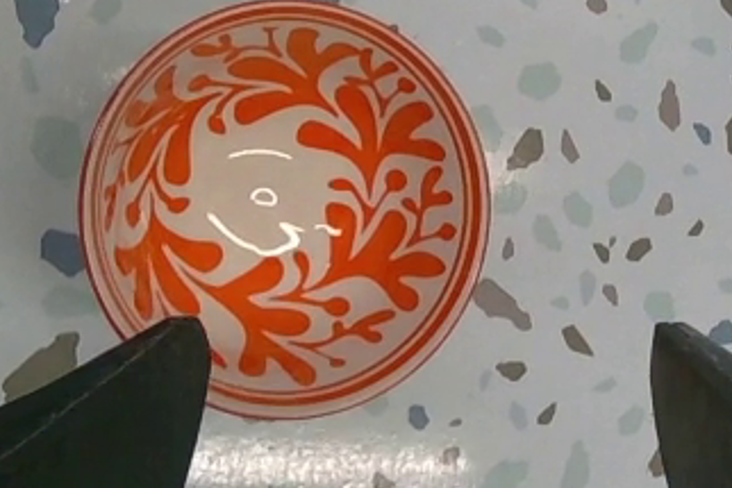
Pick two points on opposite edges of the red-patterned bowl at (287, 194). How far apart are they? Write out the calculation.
True size: about 11.3 cm
Edges: (127, 78), (448, 332)
Size in the image = sqrt((448 - 127)^2 + (332 - 78)^2) = 409 px
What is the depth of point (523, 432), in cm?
34.3
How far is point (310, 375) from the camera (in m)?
0.26
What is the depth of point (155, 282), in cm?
25.2
